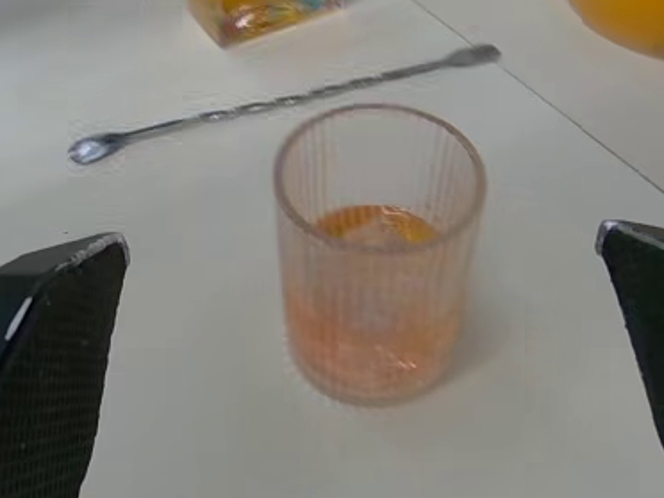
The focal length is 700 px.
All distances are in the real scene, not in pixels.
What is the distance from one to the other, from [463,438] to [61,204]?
213 millimetres

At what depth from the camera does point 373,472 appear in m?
0.258

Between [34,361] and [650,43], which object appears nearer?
[34,361]

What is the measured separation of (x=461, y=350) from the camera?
290 mm

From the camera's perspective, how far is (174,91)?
0.394m

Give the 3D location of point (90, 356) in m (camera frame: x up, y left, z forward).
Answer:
(-0.013, 0.029, 0.085)

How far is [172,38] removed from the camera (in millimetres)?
429

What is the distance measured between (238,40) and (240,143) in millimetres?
94

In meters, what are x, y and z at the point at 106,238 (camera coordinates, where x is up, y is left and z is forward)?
(0.001, 0.029, 0.090)

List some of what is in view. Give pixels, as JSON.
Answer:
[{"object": "glass", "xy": [381, 249]}]

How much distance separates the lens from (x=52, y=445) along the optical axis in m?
0.074

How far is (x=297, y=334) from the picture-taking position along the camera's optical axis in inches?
10.54

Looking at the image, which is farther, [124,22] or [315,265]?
[124,22]

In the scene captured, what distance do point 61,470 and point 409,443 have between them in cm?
20.3

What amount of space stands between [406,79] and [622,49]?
5.44 inches

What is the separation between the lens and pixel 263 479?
0.838ft

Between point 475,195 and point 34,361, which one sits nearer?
point 34,361

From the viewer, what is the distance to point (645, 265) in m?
0.096
